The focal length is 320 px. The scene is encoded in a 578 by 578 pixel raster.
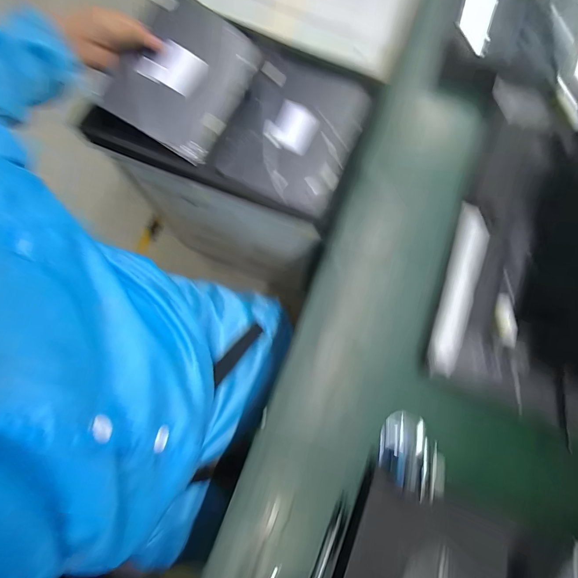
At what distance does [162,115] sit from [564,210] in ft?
1.83

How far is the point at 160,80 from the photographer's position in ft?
1.63

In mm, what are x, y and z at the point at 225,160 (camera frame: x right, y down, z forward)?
(-102, -209, 519)

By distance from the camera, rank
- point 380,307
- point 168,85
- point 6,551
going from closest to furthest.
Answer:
point 6,551, point 380,307, point 168,85

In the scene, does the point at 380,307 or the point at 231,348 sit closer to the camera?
the point at 380,307

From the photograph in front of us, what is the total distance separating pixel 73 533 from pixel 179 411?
0.444 ft

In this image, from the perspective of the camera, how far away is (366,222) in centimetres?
39.5

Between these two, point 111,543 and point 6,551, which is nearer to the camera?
point 6,551

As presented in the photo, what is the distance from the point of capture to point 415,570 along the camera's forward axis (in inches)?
12.82

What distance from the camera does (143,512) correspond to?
410mm

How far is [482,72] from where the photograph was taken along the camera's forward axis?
1.308ft

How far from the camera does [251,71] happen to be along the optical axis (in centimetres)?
54.6

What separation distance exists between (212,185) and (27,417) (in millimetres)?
393

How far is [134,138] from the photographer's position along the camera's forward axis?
19.41 inches

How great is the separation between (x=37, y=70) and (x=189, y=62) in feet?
0.68

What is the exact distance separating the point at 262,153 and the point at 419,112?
0.792 feet

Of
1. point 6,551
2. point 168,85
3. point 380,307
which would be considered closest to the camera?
point 6,551

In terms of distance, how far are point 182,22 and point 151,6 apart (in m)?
0.05

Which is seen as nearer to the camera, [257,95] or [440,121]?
[440,121]

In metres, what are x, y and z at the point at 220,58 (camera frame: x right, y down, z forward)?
(-0.115, -0.387, 0.533)

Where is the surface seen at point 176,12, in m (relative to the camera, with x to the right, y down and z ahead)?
(-0.182, -0.449, 0.517)

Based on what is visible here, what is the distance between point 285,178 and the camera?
1.710 ft

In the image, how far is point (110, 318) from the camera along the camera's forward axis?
32.3 cm
